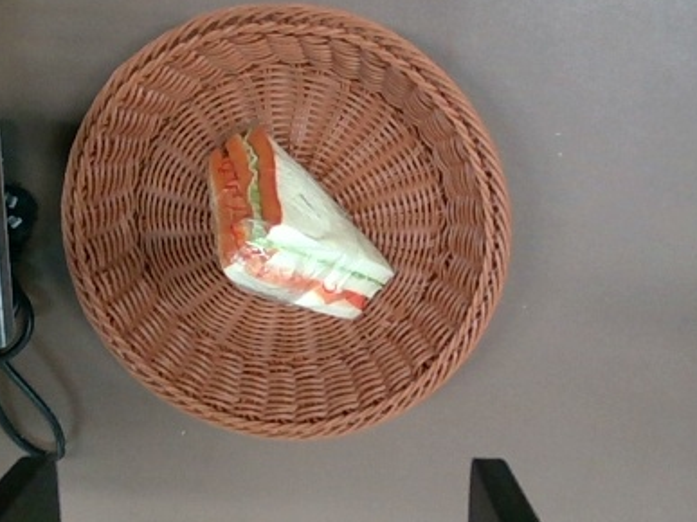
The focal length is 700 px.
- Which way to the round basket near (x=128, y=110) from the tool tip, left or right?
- left
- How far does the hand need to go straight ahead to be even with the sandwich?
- 223 millimetres
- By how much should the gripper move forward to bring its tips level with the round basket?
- 311 millimetres
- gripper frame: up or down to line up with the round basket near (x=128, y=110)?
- up
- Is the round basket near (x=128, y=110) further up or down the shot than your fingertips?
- up
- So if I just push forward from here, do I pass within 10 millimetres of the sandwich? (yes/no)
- no
